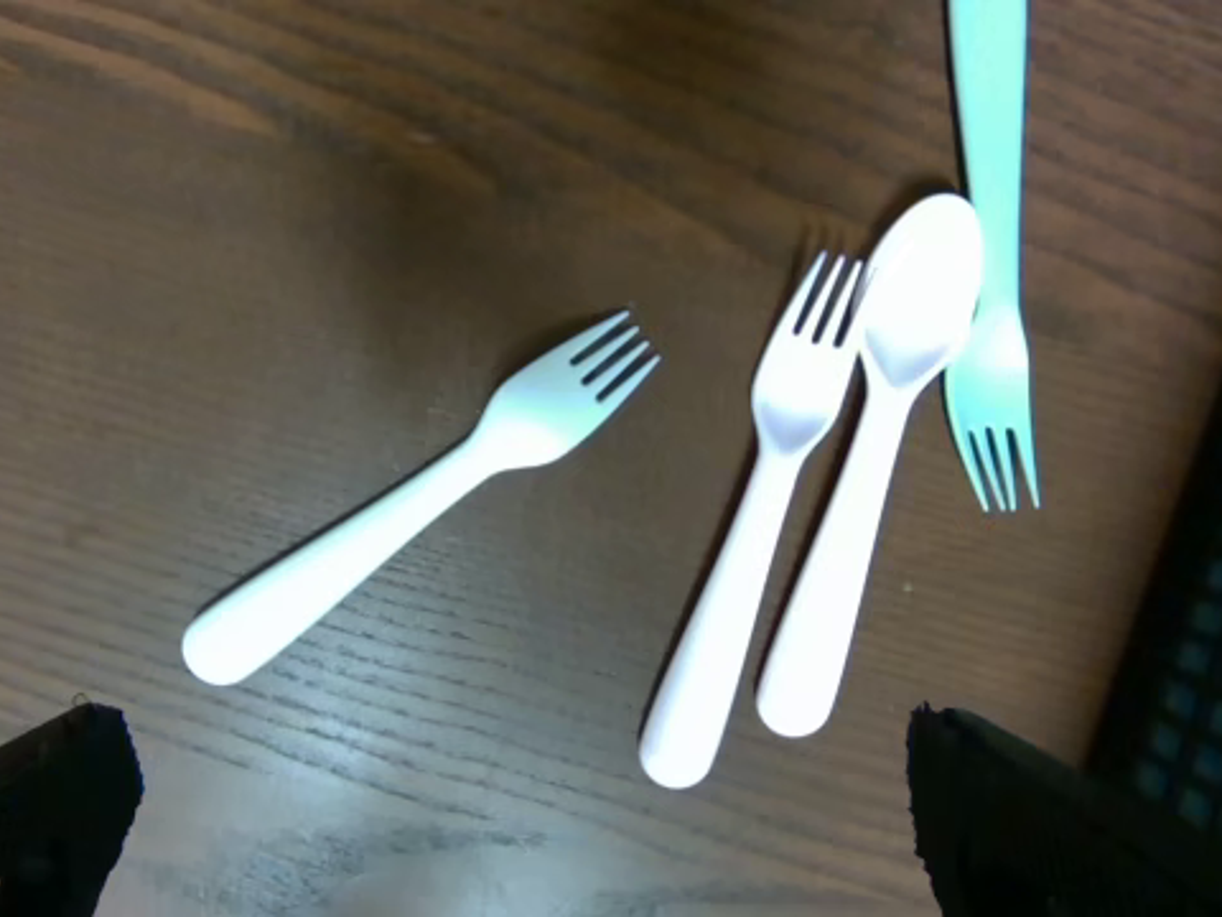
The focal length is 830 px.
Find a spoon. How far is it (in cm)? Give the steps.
Pixel: (922, 271)
Endpoints: (804, 735), (945, 193)
Span in the image = √((945 - 804)² + (735 - 193)²) = 560 px
True span ≈ 16.1 cm
Distance = focal length × true span / span in the image = 830 × 16.1 / 560 = 23.9 cm
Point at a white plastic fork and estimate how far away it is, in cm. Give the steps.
Pixel: (803, 373)
Endpoints: (656, 783), (845, 261)
Span in the image = √((845 - 656)² + (783 - 261)²) = 555 px
True span ≈ 16.3 cm
Distance = focal length × true span / span in the image = 830 × 16.3 / 555 = 24.4 cm
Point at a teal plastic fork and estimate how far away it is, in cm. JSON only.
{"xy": [983, 383], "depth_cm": 23.9}
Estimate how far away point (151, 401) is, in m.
0.231
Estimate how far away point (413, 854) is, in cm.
24.8
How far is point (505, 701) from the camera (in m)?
0.245
